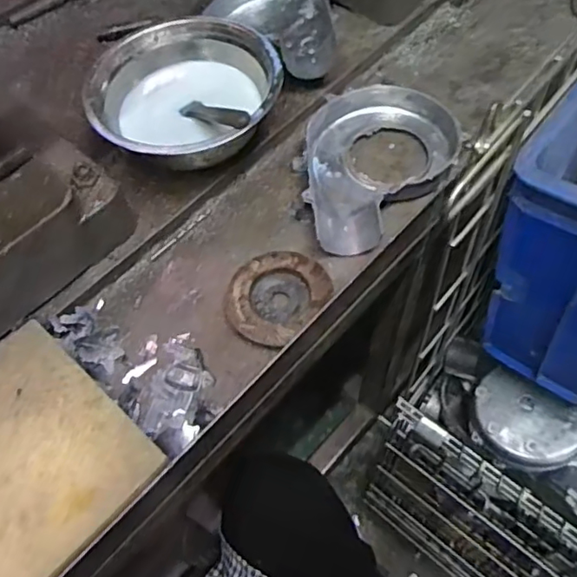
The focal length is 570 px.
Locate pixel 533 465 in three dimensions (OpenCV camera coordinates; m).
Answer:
(0.286, 0.207, 0.675)

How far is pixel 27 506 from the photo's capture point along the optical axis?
40.2 cm

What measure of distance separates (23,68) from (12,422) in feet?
1.61

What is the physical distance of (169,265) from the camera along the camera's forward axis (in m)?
0.56

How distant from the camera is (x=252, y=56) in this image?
577mm

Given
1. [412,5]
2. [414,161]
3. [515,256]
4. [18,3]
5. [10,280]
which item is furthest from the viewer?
[18,3]

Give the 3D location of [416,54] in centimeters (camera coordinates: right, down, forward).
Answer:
(15.3, -27.9, 69.1)

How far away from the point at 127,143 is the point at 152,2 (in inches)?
13.98

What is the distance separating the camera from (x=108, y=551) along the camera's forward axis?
1.355 feet

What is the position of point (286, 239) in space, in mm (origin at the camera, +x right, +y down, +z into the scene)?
(-2, -48, 566)

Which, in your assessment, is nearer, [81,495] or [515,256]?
[81,495]

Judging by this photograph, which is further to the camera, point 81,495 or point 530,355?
point 530,355

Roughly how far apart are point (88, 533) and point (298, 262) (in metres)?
0.28

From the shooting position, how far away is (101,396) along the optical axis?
44.2cm

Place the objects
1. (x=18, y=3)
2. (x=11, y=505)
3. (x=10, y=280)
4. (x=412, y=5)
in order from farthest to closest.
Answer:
1. (x=18, y=3)
2. (x=412, y=5)
3. (x=10, y=280)
4. (x=11, y=505)

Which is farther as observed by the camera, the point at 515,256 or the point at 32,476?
the point at 515,256

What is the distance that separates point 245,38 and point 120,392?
37.0cm

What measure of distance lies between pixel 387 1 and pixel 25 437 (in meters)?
0.59

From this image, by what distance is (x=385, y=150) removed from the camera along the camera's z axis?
0.61 meters

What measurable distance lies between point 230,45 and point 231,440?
382mm

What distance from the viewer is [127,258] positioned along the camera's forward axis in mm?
542

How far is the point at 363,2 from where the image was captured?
672 mm

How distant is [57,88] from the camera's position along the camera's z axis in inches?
27.82
